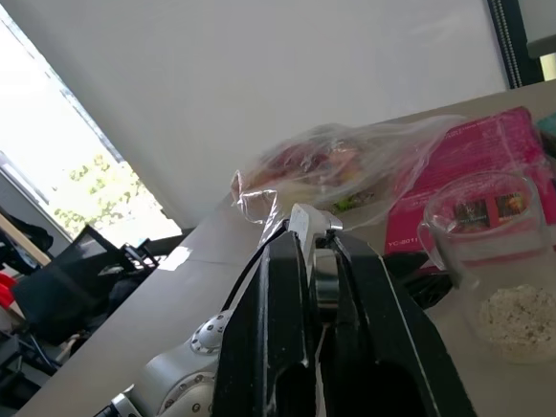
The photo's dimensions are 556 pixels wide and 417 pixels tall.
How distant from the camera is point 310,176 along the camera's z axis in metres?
0.496

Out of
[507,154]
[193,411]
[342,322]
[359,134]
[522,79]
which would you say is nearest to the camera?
[342,322]

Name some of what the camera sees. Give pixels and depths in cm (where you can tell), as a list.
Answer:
- oatmeal (518,318): 27.5 cm
- glass mug (490,244)

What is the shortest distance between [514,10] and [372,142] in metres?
0.421

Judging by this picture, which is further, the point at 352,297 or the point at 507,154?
the point at 507,154

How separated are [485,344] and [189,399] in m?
0.220

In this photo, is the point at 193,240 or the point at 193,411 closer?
the point at 193,411

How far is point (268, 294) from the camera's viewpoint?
0.067 m

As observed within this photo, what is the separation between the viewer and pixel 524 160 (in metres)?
0.382

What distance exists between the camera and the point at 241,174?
0.652 meters

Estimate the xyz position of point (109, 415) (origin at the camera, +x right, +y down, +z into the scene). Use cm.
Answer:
(-10.7, 13.2, 23.2)

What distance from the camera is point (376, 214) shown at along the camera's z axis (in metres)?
0.424

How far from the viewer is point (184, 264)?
28.68 inches

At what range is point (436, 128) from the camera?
1.435 feet

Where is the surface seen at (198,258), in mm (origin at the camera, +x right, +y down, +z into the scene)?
(-153, 96, 716)

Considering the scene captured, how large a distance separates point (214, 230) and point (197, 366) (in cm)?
55.5

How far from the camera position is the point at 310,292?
0.070 m
